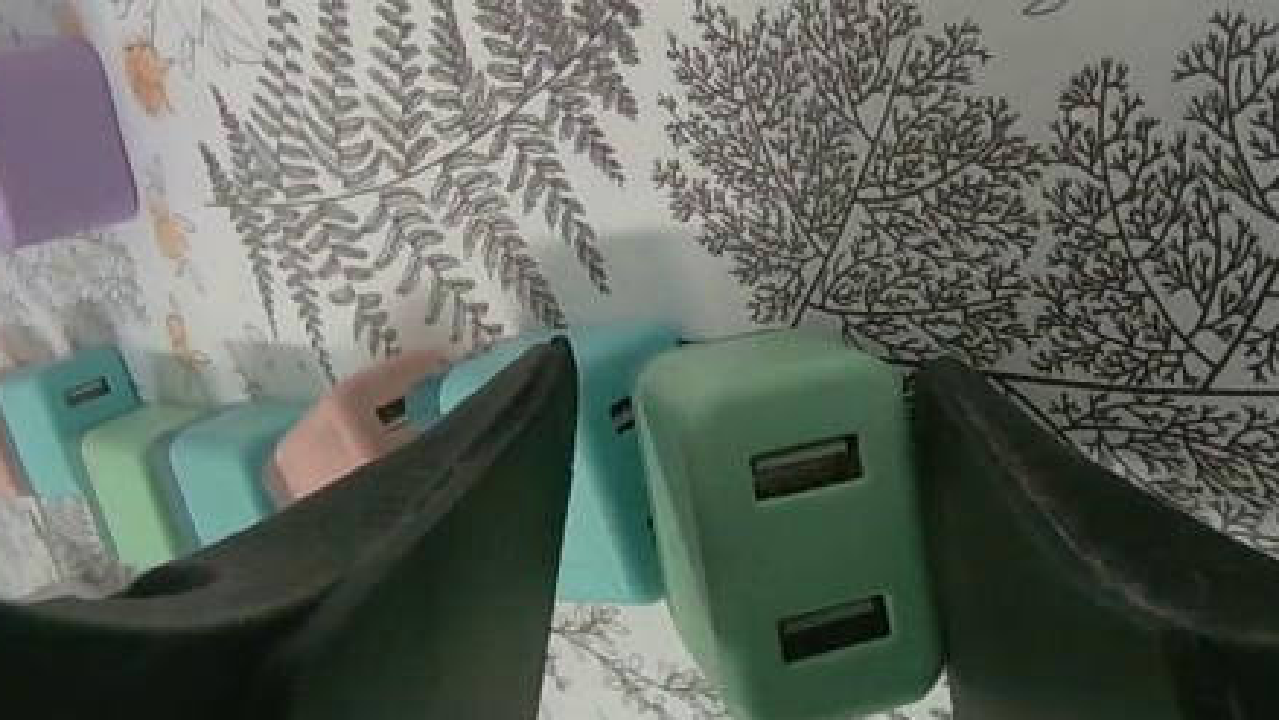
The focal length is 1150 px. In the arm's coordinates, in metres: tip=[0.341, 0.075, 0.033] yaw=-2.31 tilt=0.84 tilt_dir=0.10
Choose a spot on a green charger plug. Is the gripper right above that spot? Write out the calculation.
Green charger plug: at (782, 566)
Where the gripper would land: (744, 375)
Gap right in the picture ≈ 0.019 m
Gap up in the picture ≈ -0.011 m
Picture right, in the arm's axes = (cos(yaw), sin(yaw)) = (cos(-2.31), sin(-2.31)) = (-0.674, -0.739)
Picture up, in the arm's axes = (-sin(yaw), cos(yaw)) = (0.739, -0.674)
Move = gap right × picture right + gap up × picture up = 0.019 × (-0.674, -0.739) + (-0.011) × (0.739, -0.674) = (-0.021, -0.007) m
Target = tip + move = (0.341, 0.075) + (-0.021, -0.007) = (0.320, 0.068) m
Length of the move = √((-0.021)² + (-0.007)²) = 0.022 m
Lined up (within 0.02 m)? 0.022 ≥ 0.02, so no
